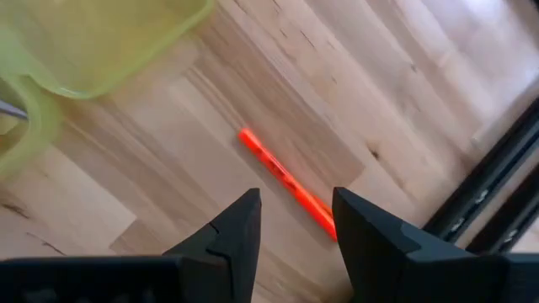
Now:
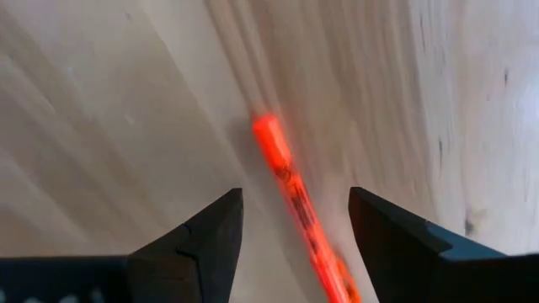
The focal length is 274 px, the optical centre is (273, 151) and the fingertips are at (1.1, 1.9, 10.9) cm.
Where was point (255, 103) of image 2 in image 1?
[236, 127]
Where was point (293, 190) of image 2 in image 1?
[267, 159]
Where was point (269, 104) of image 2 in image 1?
[242, 125]
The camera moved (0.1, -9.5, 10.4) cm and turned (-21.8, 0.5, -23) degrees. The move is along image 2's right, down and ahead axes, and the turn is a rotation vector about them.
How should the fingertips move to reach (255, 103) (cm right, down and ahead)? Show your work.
In image 1: (236, 127)
Lens distortion: small
Without the rotation = (236, 127) rotated by (21.8, -0.5, 23) degrees = (265, 0)
Disparity in y = 0 - 103 = -103 px
Pixels from centre = 0 - 151 = -151 px
Depth = (focal length * move down - pixels from centre * move ahead) / disparity = (274 * (-9.5) - (-151) * 10.4) / (-103) = (-2603 - (-1570.4)) / (-103) = -1032.6 / (-103) = 10.0 cm
Right of the camera = (x - centre x) * depth / focal length = (255 - 273) * 10.0 / 274 = -0.7 cm
Down from the camera = (y - centre y) * depth / focal length = (103 - 151) * 10.0 / 274 = -1.8 cm
Offset = (right, down, depth) - fingertips = (-0.7, -1.8, 10.0) - (1.1, 1.9, 10.9) = (-1.8, -3.7, -0.9) cm
Between the fingers? no
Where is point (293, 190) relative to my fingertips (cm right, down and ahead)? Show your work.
In image 1: (267, 159)
Lens distortion: small
Without the rotation = (267, 159) rotated by (21.8, -0.5, 23) degrees = (283, 50)
Disparity in y = 50 - 190 = -140 px
Pixels from centre = 50 - 151 = -101 px
Depth = (focal length * move down - pixels from centre * move ahead) / disparity = (274 * (-9.5) - (-101) * 10.4) / (-140) = (-2603 - (-1050.4)) / (-140) = -1552.6 / (-140) = 11.1 cm
Right of the camera = (x - centre x) * depth / focal length = (293 - 273) * 11.1 / 274 = 0.8 cm
Down from the camera = (y - centre y) * depth / focal length = (190 - 151) * 11.1 / 274 = 1.6 cm
Offset = (right, down, depth) - fingertips = (0.8, 1.6, 11.1) - (1.1, 1.9, 10.9) = (-0.3, -0.3, 0.2) cm
Between the fingers? yes
